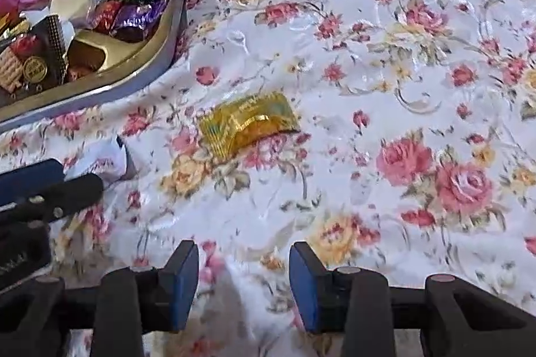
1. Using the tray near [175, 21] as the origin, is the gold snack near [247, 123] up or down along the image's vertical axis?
Down
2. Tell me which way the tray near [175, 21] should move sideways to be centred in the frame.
Right
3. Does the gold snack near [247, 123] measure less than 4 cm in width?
Yes
